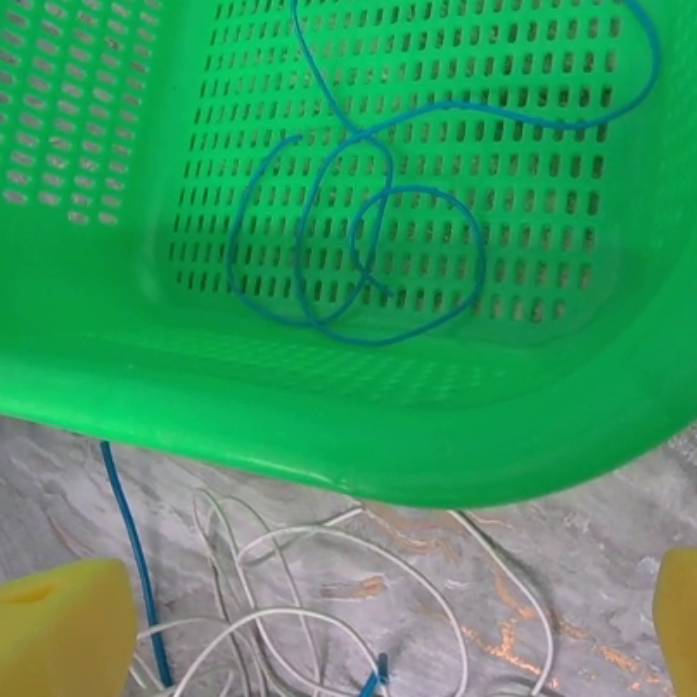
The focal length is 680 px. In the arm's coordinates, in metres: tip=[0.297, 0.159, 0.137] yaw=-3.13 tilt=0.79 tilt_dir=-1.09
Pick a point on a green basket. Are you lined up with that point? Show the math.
Green basket: pixel (85, 80)
Going straight down, the gripper lands at: (561, 537)
Offset right in the picture ≈ -0.157 m
Offset up in the picture ≈ 0.171 m
Picture right, in the arm's axes = (cos(yaw), sin(yaw)) = (cos(-3.13), sin(-3.13)) = (-1.000, -0.012)
Picture up, in the arm's axes = (-sin(yaw), cos(yaw)) = (0.012, -1.000)
Move = offset right × picture right + offset up × picture up = -0.157 × (-1.000, -0.012) + 0.171 × (0.012, -1.000) = (0.159, -0.169) m
Goal = tip + move = (0.297, 0.159) + (0.159, -0.169) = (0.456, -0.010) m
Distance to move = √(0.159² + (-0.169)²) = 0.232 m
Lined up (within 0.02 m)? 0.232 ≥ 0.02, so no
